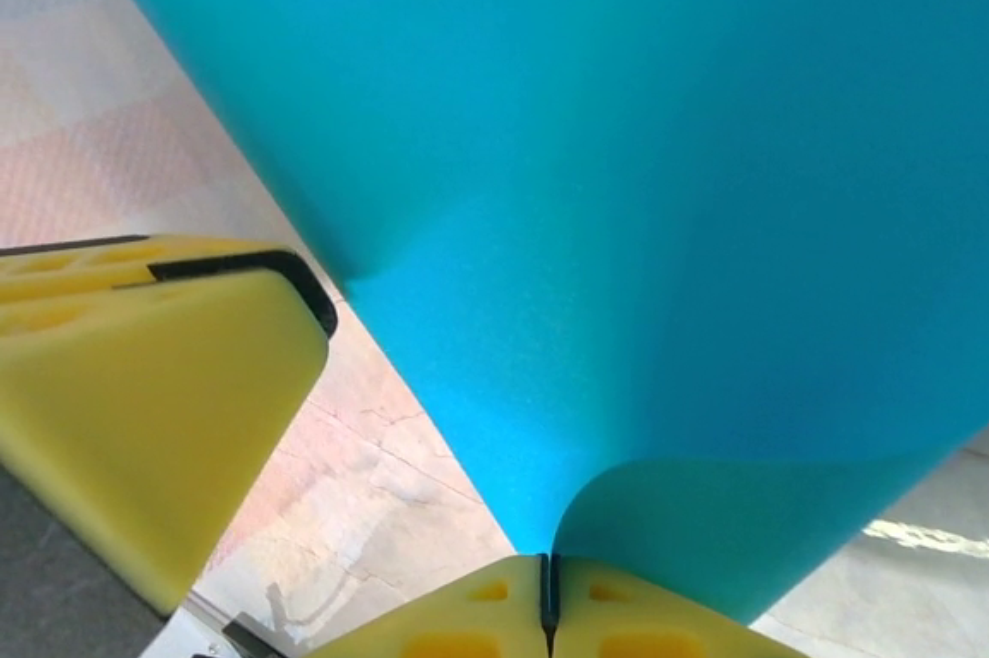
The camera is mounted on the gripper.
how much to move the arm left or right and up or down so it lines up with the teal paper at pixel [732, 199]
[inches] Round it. 1 to the right and 2 up
